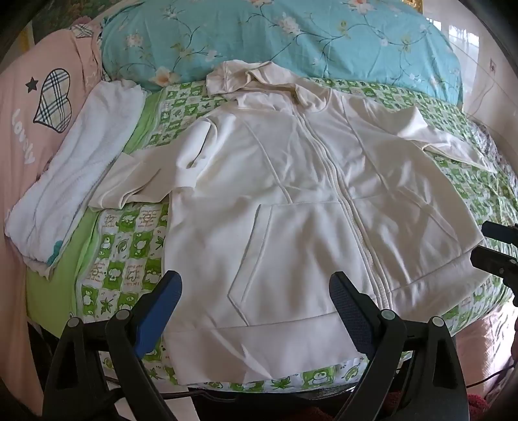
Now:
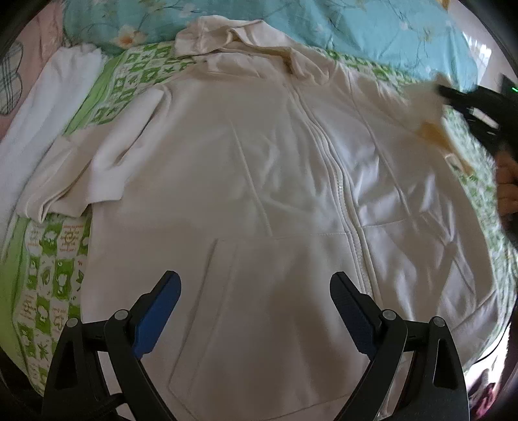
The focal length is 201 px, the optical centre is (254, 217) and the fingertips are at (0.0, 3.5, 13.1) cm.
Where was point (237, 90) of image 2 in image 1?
[261, 120]
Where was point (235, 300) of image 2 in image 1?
[272, 239]
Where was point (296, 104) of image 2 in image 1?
[302, 126]
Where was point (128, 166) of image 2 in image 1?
[198, 169]
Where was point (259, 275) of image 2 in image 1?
[286, 224]
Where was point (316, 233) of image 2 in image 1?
[319, 201]
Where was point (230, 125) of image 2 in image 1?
[259, 144]
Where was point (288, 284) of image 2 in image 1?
[304, 229]
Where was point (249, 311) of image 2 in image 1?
[281, 244]
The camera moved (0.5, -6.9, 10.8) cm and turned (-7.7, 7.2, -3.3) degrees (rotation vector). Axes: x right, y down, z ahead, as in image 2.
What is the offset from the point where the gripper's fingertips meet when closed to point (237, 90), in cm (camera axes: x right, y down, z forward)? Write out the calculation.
Match in image 1: (261, 120)
Lens distortion: too large to triangulate
Depth ≈ 26.4 cm
Right of the camera ≈ -2.7 cm
Down from the camera ≈ -19.7 cm
Offset = (right, down, depth) - fingertips = (-2.7, -19.7, 26.4) - (0.0, 3.5, 13.1) = (-2.7, -23.2, 13.3) cm
Would the fingertips close on that exact spot? no
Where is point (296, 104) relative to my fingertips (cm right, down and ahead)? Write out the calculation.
Match in image 1: (302, 126)
Lens distortion: too large to triangulate
Depth ≈ 26.0 cm
Right of the camera ≈ 6.2 cm
Down from the camera ≈ -16.9 cm
Offset = (right, down, depth) - fingertips = (6.2, -16.9, 26.0) - (0.0, 3.5, 13.1) = (6.2, -20.4, 12.9) cm
Would the fingertips close on that exact spot? no
